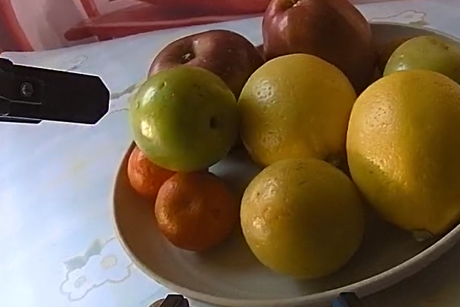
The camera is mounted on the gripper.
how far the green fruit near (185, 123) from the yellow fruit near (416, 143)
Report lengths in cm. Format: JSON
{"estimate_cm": 9.4}
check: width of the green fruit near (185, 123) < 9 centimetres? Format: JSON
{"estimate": true}
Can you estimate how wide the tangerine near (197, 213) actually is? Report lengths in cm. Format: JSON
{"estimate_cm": 3.6}
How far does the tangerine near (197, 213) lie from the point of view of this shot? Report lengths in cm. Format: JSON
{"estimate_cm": 23.4}
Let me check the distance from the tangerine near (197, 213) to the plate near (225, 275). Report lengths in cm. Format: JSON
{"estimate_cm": 2.9}
